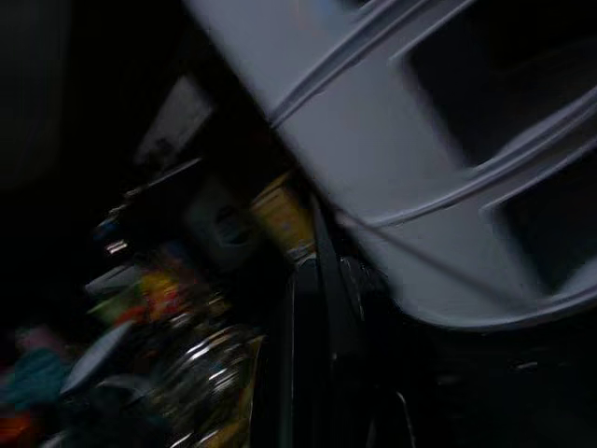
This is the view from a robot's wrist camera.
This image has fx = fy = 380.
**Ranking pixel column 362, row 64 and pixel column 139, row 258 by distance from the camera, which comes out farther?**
Pixel column 139, row 258.

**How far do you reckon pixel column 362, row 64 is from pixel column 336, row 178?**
About 89 mm.

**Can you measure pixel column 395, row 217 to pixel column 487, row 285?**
About 77 mm.

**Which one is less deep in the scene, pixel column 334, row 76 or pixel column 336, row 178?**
Pixel column 334, row 76.

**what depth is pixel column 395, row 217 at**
About 268 mm.

